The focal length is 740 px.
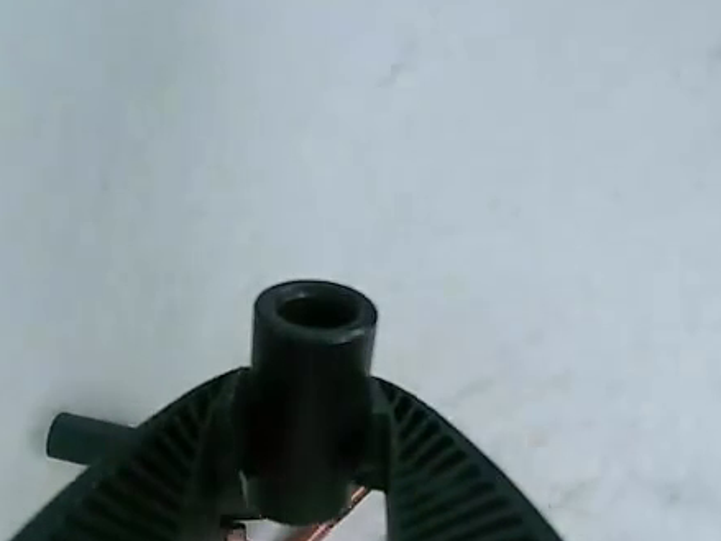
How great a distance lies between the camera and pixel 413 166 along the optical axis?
0.980ft

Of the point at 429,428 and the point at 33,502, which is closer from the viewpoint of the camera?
the point at 429,428

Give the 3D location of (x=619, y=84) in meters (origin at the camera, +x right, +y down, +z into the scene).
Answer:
(0.105, -0.075, 0.307)

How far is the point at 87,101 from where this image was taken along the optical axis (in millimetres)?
292

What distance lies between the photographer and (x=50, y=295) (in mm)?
286

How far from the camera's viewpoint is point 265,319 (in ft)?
0.384

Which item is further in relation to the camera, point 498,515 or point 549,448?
point 549,448

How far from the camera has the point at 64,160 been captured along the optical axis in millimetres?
290

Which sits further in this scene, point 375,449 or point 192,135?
point 192,135

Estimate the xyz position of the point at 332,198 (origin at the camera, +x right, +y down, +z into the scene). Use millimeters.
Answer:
(-11, -29, 296)

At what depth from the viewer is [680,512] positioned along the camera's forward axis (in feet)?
0.973

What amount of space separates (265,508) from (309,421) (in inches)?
0.84

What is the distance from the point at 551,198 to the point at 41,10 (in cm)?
21.7

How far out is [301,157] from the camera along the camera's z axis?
0.971 ft

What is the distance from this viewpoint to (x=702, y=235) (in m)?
0.305

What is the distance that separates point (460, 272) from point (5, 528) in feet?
0.661

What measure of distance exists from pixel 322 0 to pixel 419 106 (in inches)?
2.28

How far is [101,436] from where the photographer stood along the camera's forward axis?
0.881ft

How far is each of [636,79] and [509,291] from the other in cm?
10.1

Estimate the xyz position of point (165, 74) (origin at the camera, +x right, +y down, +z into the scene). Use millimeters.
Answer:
(-78, -78, 294)

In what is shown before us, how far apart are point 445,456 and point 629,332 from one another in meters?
0.214
